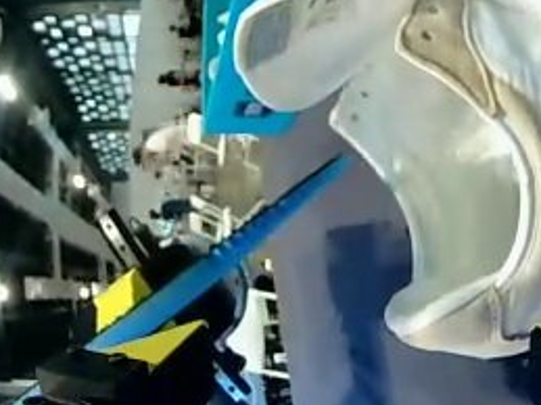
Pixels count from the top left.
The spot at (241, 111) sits 64cm from the camera.
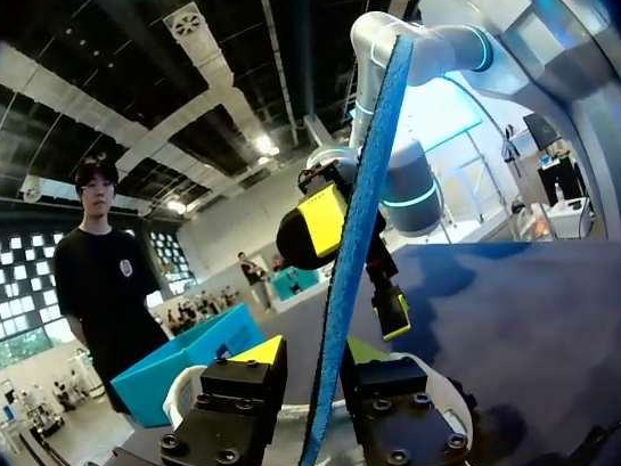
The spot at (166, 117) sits 466cm from the camera.
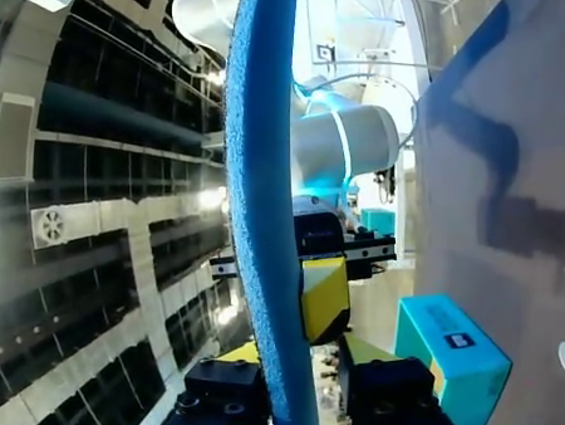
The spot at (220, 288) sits 828cm from the camera.
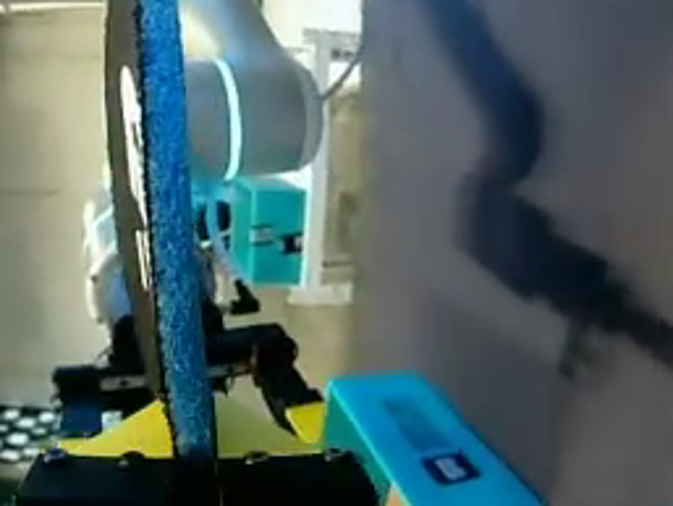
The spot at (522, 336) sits 59cm from the camera.
